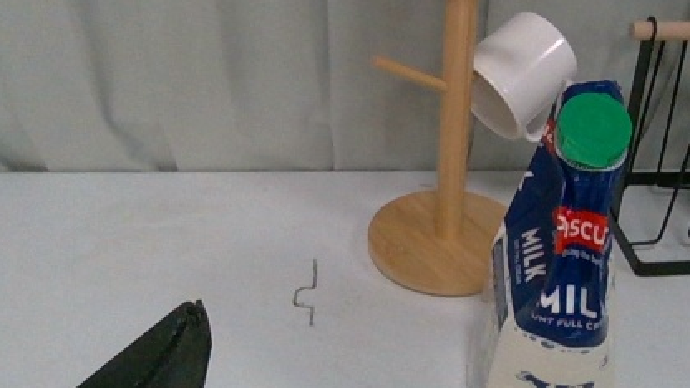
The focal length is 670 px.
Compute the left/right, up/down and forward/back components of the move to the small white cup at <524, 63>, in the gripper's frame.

7.1 centimetres to the right, 9.3 centimetres down, 34.7 centimetres forward.

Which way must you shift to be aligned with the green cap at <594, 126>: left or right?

Right.

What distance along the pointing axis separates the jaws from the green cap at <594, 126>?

About 16.2 centimetres.

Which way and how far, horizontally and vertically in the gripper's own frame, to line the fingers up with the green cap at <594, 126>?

6.6 centimetres to the right, 4.9 centimetres down.

